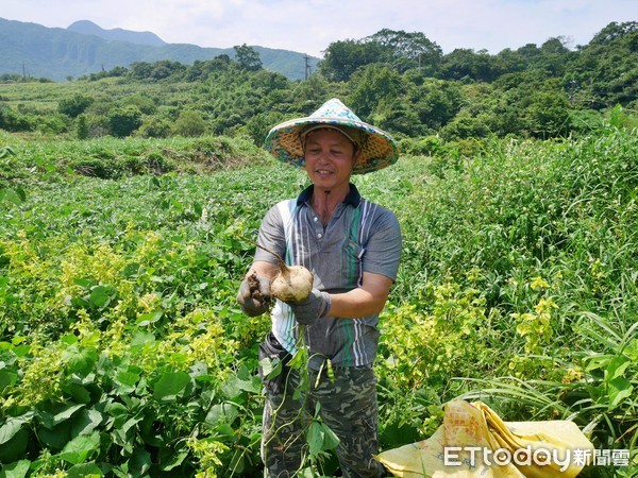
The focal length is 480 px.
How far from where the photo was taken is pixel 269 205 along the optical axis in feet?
20.2

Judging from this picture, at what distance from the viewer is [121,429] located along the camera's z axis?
1.84m

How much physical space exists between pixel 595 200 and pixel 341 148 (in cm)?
283

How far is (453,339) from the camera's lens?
2326mm

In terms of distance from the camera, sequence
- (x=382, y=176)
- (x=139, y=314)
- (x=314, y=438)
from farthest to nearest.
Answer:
(x=382, y=176)
(x=139, y=314)
(x=314, y=438)

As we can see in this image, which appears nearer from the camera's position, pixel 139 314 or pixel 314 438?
pixel 314 438

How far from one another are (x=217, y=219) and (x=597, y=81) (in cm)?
4786

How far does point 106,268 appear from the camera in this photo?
3.38m

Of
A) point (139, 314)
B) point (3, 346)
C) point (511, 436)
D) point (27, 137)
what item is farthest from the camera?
point (27, 137)

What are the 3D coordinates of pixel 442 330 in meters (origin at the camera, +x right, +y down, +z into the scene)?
(0.63, 0.47, 2.44)

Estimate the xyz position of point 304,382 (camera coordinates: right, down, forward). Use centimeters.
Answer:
(-4, 43, 143)

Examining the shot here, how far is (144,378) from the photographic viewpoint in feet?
6.67

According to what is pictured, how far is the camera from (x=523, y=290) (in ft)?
10.4

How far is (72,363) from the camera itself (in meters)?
1.92

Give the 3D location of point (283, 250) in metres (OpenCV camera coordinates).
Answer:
(-0.13, 0.04, 1.74)

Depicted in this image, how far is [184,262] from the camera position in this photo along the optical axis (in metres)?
3.78

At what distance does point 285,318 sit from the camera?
1737mm

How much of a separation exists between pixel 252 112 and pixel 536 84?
87.1ft

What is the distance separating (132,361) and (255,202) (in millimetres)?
4420

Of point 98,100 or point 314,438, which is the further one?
point 98,100

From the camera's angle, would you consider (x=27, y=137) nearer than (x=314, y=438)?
No

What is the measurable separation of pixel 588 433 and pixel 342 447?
1015 millimetres

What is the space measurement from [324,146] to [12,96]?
7723 centimetres
